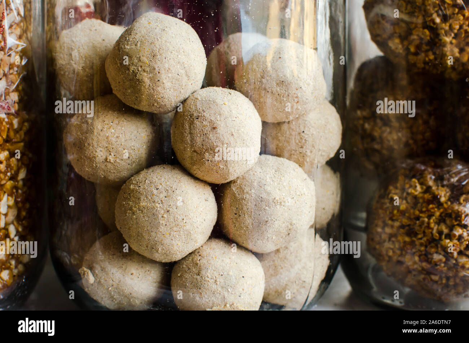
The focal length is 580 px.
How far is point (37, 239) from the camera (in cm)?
32.3
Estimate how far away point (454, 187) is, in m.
0.29
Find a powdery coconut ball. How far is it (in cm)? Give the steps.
Location: (165, 212)
Edges: (115, 209), (215, 215)
Span in pixels = √((215 - 115)² + (215 - 209)²) = 100 px
True span ≈ 4.4 cm
Depth = focal length × true span / span in pixels = 580 × 4.4 / 100 = 25.5 cm
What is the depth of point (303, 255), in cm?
28.9
